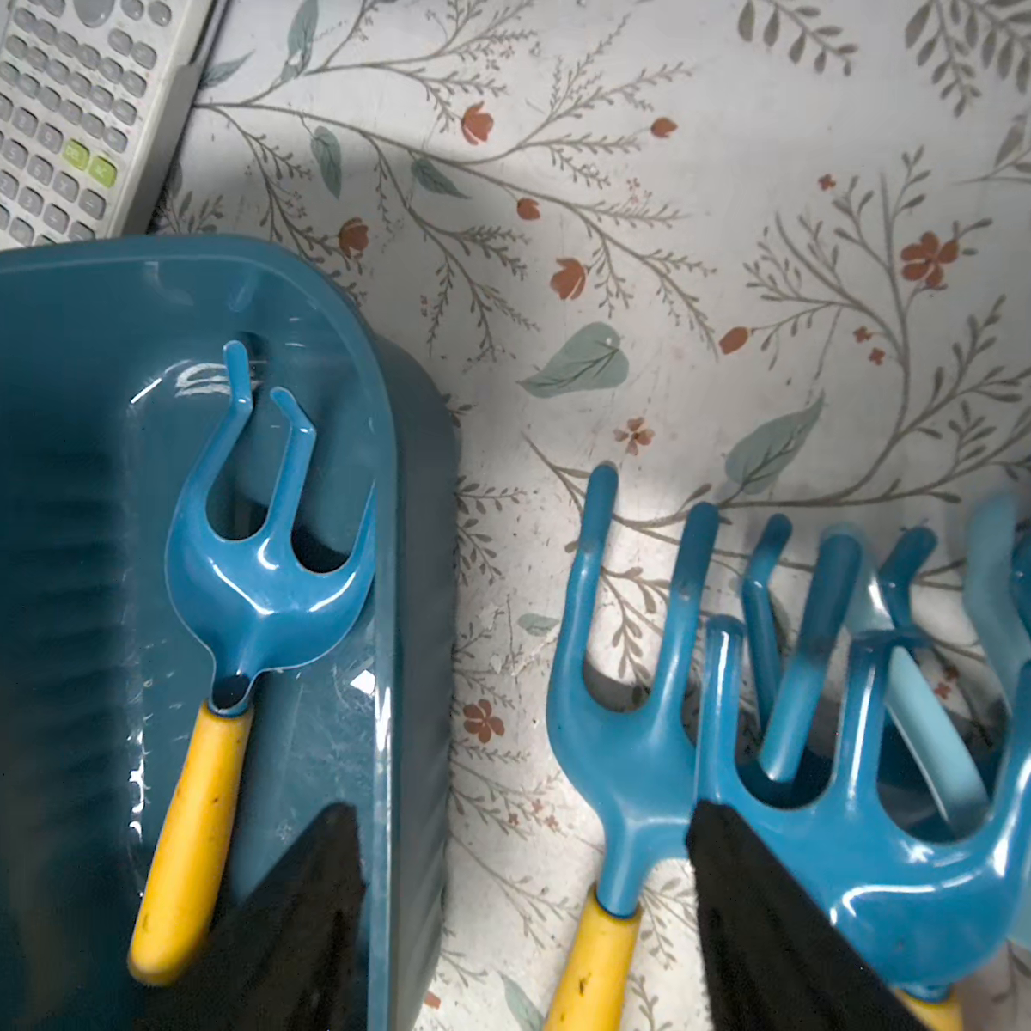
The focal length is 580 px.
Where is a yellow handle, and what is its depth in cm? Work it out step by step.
Location: (189, 861)
Opposite edges: (160, 836), (226, 853)
Apparent size = sqrt((226 - 160)**2 + (853 - 836)**2) = 68 px
Actual size ~ 2.3 cm
Depth = focal length * actual size / apparent size = 580 * 2.3 / 68 = 19.6 cm
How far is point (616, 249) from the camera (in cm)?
17.7
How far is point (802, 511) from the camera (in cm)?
16.8
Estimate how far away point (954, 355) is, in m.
0.156
